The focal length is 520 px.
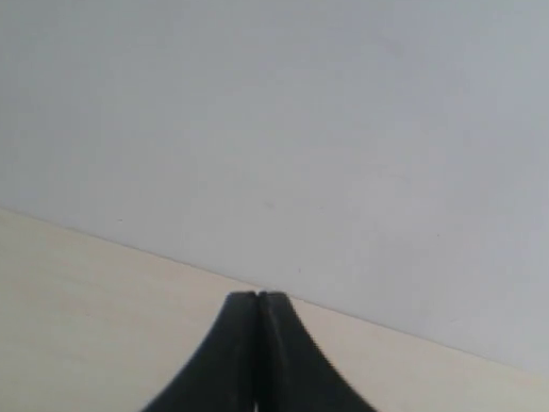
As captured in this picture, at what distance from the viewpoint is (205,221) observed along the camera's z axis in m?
0.682

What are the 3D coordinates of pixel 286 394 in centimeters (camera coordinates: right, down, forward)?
(0.2, 2.7, 7.7)

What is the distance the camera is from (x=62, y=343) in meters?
0.502

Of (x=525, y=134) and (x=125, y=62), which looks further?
(x=525, y=134)

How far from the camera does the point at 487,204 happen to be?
71.2 cm

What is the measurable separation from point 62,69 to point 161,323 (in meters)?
0.301

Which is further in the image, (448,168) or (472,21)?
(448,168)

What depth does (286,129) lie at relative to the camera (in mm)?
634

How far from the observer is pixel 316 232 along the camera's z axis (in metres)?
0.706

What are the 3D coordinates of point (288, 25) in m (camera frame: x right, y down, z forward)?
(0.016, -0.200, 0.575)

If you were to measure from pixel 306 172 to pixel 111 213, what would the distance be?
255mm

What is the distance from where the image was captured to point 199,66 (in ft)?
1.924

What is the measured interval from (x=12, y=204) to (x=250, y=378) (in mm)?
643

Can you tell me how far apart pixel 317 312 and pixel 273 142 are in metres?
0.253

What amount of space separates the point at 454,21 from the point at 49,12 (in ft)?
1.445

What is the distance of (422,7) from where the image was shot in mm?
582

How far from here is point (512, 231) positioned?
2.416ft

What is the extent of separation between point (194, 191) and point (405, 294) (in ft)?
1.131

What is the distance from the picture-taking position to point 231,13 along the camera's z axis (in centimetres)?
56.2

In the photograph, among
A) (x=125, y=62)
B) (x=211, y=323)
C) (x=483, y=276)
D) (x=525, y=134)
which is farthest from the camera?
(x=483, y=276)

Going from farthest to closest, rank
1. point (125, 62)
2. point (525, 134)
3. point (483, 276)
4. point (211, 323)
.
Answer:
point (483, 276)
point (525, 134)
point (211, 323)
point (125, 62)

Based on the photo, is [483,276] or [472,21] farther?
[483,276]

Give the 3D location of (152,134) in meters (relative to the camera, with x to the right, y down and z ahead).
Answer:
(-0.145, -0.085, 0.618)
